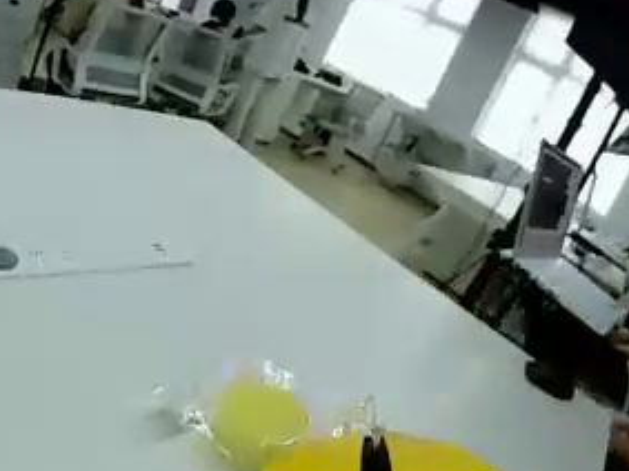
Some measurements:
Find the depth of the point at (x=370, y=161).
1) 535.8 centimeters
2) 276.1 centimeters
1
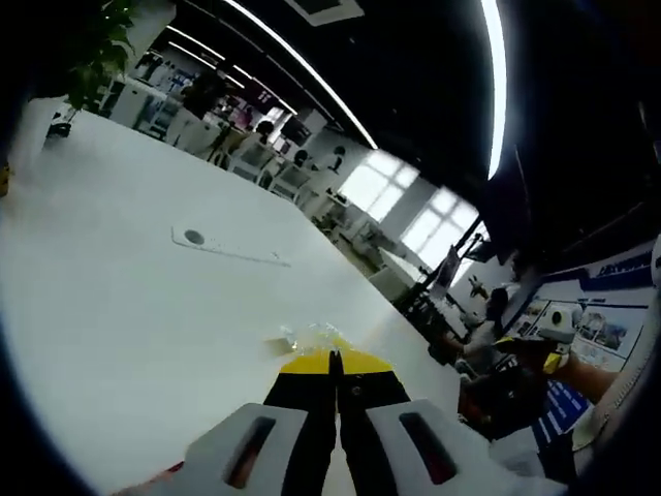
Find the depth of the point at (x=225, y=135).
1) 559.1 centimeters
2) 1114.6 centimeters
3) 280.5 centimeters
3
